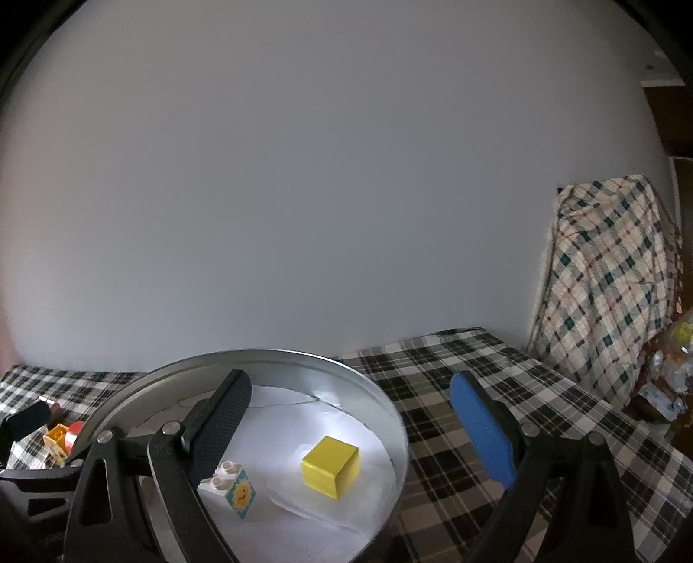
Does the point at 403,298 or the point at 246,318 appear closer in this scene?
the point at 246,318

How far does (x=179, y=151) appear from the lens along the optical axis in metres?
0.274

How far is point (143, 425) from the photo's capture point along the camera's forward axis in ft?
0.629

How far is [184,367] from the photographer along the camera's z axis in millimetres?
243

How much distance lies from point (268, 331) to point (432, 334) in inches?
10.37

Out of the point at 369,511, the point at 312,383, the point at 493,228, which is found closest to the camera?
the point at 369,511

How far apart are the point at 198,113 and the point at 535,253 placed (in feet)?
2.147

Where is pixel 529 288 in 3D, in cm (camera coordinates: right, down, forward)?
(37.8, -2.1, 46.6)

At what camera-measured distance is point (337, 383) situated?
25.4 centimetres

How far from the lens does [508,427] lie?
65 millimetres

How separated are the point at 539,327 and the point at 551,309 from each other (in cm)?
4.9

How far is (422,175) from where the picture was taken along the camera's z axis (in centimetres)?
36.0

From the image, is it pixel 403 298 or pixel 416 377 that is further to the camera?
pixel 403 298

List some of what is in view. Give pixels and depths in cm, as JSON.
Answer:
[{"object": "yellow cube", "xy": [331, 467], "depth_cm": 12.9}]

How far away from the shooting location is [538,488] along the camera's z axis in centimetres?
4.0

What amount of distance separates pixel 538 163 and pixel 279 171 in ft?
1.678

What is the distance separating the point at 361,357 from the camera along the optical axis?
15.28 inches

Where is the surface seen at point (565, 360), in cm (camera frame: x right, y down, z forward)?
(43.4, 12.6, 39.2)
